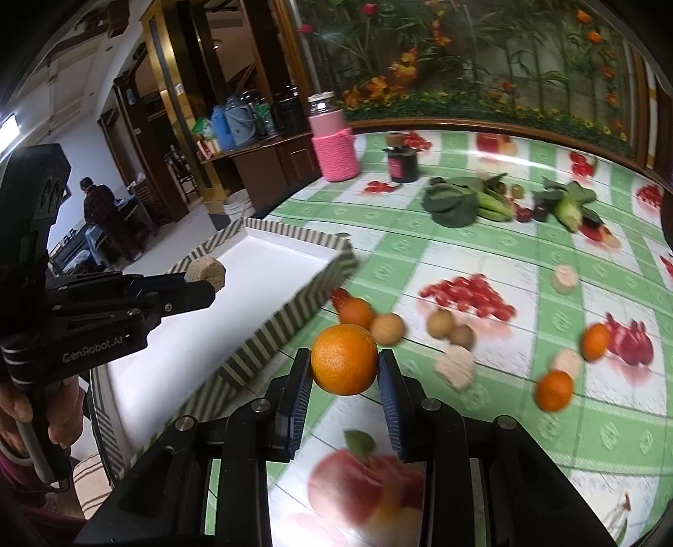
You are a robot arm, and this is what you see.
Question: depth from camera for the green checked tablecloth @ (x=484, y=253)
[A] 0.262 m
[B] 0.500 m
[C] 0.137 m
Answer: [A]

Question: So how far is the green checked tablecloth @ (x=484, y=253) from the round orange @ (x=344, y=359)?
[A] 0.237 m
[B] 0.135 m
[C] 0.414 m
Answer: [A]

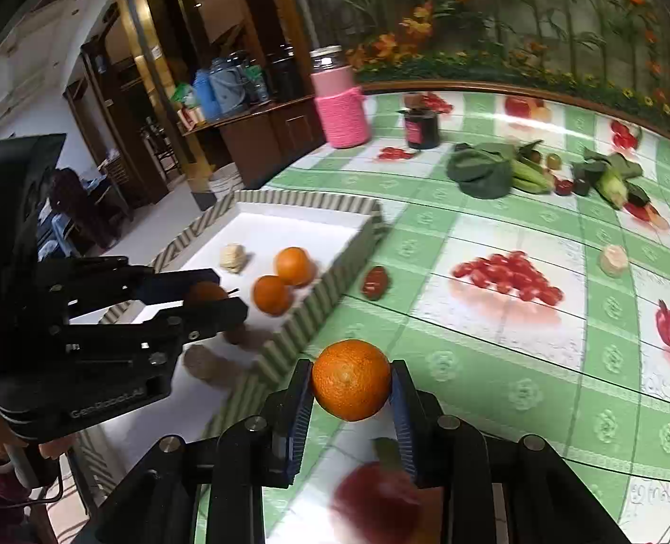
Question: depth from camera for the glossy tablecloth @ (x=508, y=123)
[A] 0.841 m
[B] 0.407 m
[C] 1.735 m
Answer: [B]

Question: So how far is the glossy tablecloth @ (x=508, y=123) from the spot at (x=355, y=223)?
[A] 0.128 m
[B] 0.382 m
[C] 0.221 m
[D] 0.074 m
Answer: [B]

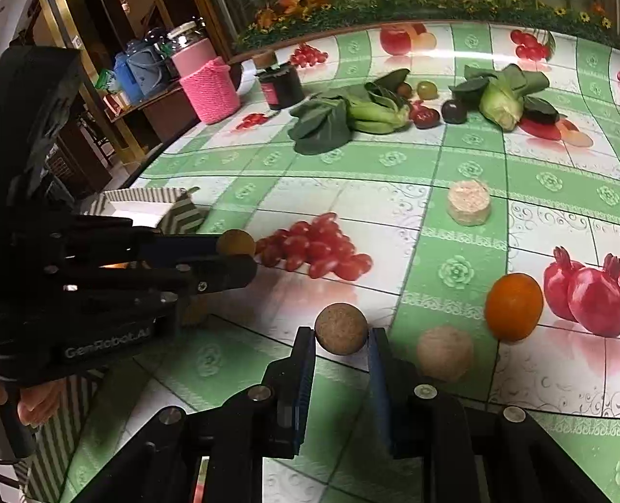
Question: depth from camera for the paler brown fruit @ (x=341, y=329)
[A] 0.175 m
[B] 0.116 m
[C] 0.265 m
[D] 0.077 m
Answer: [B]

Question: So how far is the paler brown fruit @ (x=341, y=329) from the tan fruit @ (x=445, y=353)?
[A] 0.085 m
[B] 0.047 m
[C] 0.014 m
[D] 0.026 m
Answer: [B]

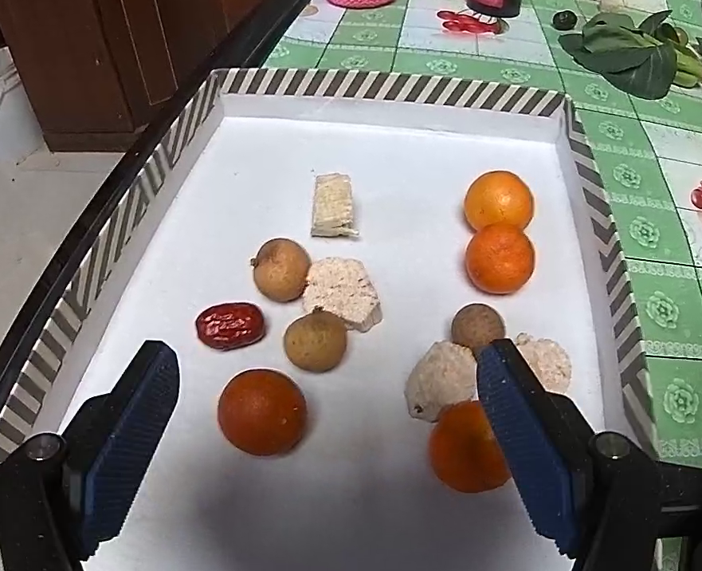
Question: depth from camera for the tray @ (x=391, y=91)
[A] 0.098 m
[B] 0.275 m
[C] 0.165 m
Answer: [B]

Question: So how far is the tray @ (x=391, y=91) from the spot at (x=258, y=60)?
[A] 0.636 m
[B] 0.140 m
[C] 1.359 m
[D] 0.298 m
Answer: [B]

